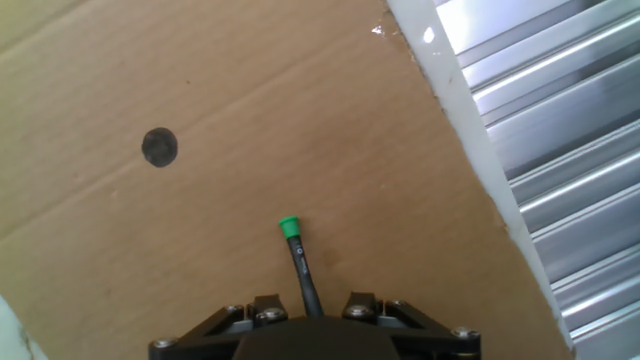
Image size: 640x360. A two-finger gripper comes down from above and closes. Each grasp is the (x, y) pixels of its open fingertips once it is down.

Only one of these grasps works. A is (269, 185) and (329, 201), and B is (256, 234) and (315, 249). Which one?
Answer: B

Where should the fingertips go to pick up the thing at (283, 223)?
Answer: [[261, 223], [316, 238]]

